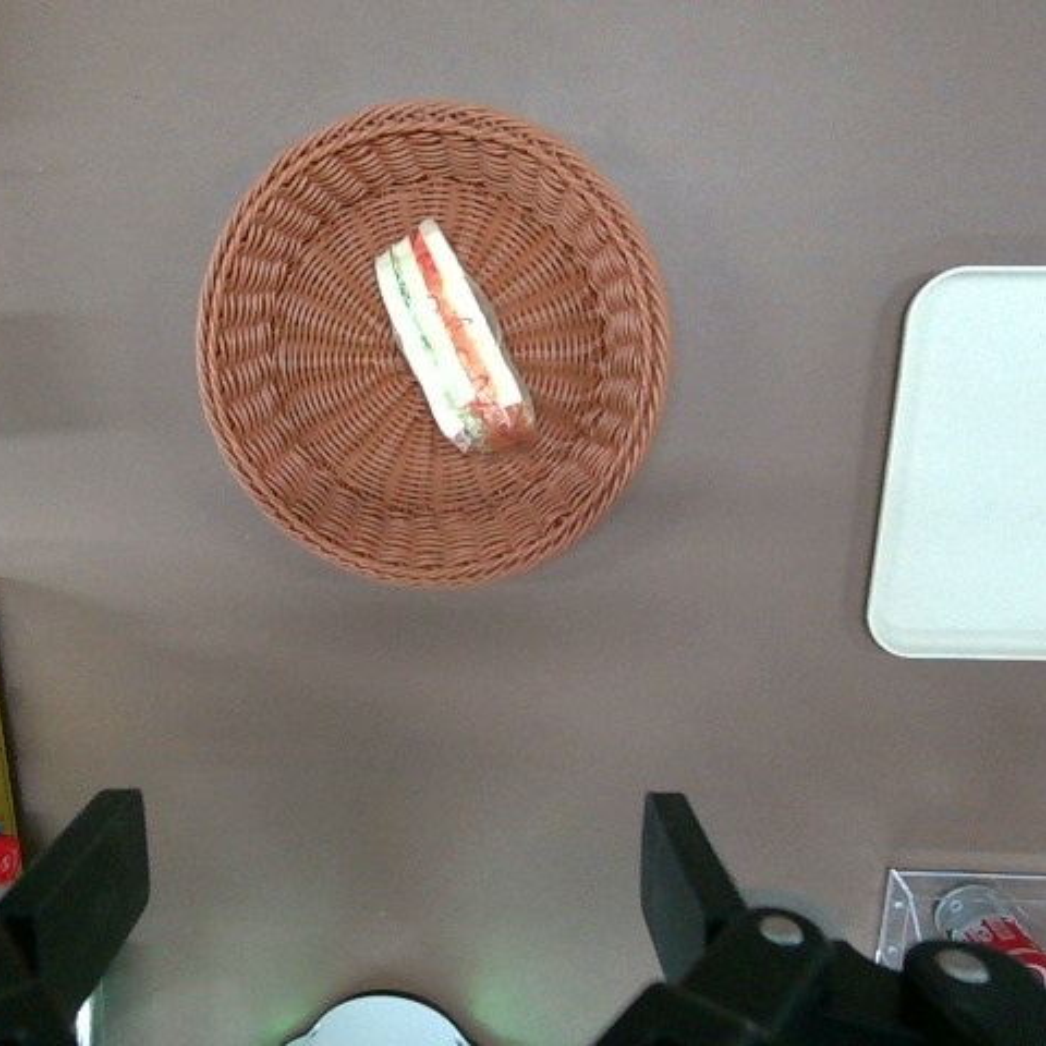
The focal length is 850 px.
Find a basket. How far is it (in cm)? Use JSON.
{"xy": [330, 436], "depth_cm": 58.1}
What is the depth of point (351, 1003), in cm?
69.8
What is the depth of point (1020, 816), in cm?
63.1
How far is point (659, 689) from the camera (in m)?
0.623
